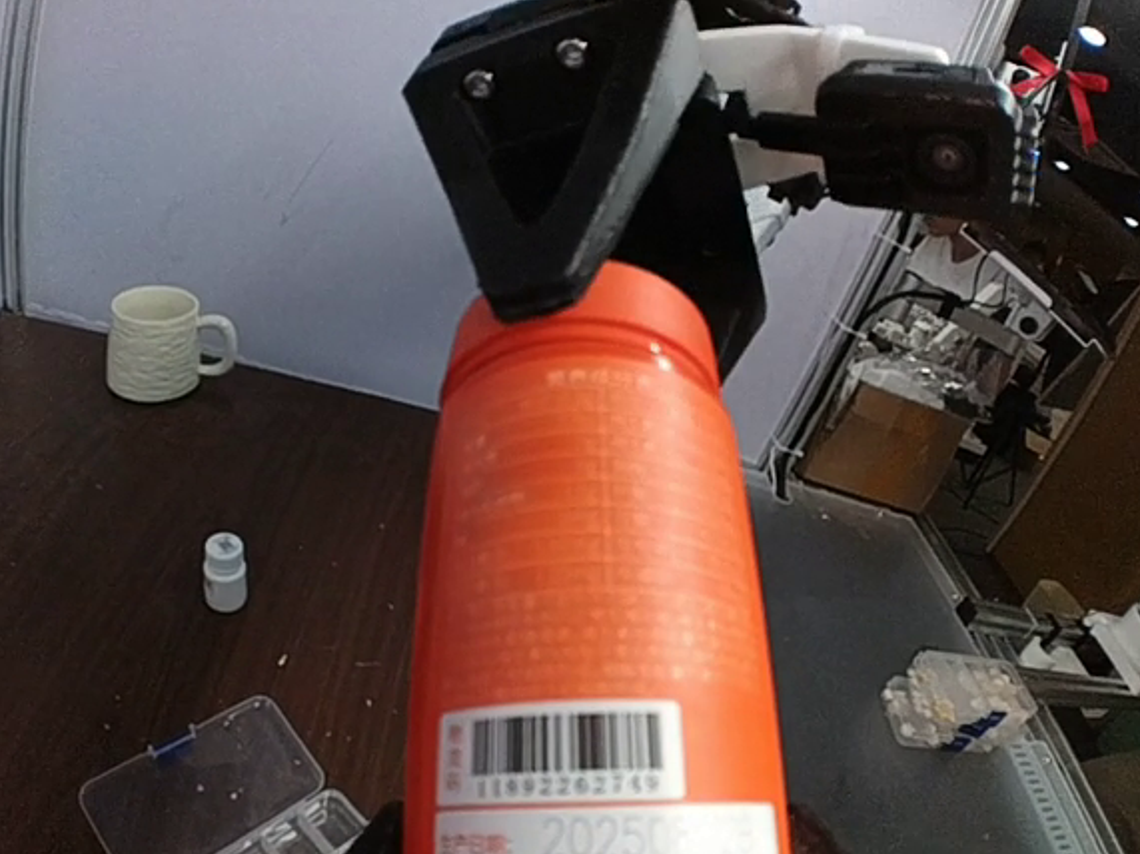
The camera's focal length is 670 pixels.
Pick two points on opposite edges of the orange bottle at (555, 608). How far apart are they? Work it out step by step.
Actual span ≈ 4.6 cm
Edges: (420, 608), (761, 608)
Apparent span = 761 - 420 = 341 px
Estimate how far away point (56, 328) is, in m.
0.590
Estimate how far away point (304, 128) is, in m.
0.580
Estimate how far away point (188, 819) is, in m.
0.289
